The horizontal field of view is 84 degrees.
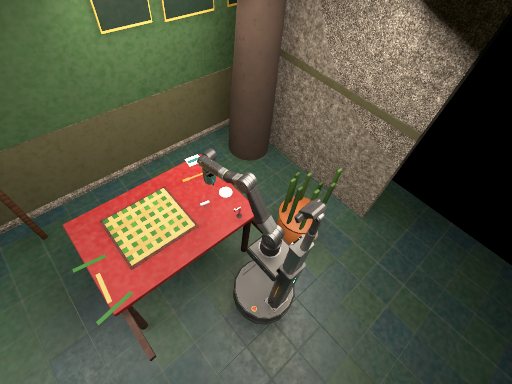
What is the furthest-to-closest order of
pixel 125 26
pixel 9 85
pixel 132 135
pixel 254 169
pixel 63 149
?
pixel 254 169 → pixel 132 135 → pixel 63 149 → pixel 125 26 → pixel 9 85

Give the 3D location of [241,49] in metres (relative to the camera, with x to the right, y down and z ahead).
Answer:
(-0.141, -1.382, 2.746)

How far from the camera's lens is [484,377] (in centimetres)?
249.5

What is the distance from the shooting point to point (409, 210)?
355.4 cm

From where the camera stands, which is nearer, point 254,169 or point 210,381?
point 210,381

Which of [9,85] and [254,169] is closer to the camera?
[9,85]

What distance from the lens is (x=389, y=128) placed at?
2573 millimetres

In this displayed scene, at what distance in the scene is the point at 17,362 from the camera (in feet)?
7.42

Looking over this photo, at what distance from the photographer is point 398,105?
2406 millimetres

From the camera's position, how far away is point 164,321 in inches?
99.85

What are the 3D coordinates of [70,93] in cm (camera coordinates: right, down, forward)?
(-166.9, -88.6, 254.7)

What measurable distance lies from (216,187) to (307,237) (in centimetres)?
124.6

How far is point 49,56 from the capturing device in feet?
7.43

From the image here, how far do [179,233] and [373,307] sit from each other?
2.01 meters

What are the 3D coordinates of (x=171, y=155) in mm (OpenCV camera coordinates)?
(-1121, -484, 3755)

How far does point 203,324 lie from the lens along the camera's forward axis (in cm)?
255.0

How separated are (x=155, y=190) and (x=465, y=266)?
3.38m

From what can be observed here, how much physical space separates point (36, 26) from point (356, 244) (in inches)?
136.92

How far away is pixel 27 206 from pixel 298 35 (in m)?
3.29

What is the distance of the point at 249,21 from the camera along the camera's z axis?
8.264 feet

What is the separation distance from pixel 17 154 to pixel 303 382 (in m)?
3.20

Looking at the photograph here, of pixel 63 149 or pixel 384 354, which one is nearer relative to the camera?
pixel 384 354

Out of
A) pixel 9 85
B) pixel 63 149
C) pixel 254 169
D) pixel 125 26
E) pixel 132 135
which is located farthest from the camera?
pixel 254 169
